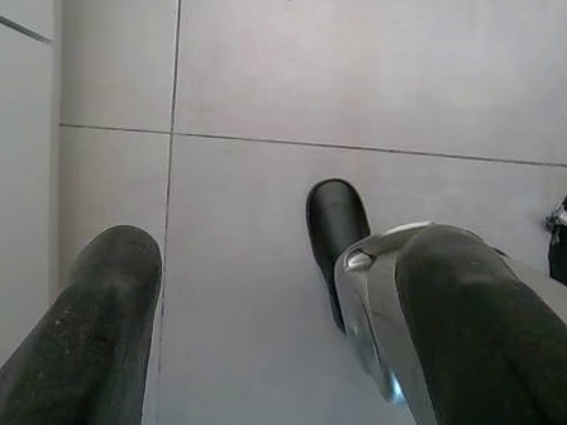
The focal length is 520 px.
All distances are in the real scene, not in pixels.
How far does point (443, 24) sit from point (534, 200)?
23.2 centimetres

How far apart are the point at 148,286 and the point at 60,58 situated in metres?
0.574

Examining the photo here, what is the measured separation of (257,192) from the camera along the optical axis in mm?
628

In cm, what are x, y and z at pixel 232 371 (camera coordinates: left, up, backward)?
(6.5, -20.2, -64.5)

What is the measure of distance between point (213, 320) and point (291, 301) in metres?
0.101

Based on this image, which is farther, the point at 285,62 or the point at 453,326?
the point at 285,62

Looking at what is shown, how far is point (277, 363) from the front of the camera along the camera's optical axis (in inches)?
25.35

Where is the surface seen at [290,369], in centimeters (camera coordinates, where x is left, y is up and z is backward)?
(-0.8, -19.9, -64.5)

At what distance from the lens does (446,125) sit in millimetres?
623

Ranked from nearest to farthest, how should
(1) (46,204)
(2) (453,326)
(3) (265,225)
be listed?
(2) (453,326)
(1) (46,204)
(3) (265,225)

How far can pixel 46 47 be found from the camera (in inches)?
21.17

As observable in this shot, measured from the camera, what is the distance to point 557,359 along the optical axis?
2.52 inches

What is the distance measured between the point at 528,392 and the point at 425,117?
590mm

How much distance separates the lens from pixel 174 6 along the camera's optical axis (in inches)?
23.93

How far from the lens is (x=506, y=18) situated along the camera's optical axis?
2.031 ft

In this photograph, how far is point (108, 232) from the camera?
0.330 ft

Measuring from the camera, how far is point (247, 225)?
632 mm

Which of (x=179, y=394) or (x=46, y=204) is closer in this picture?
(x=46, y=204)

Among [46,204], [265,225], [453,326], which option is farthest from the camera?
[265,225]

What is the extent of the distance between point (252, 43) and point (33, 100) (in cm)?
25.4

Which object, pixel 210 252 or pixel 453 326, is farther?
pixel 210 252

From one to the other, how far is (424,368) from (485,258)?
22 millimetres

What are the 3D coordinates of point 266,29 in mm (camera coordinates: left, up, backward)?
(21, 214, -612)
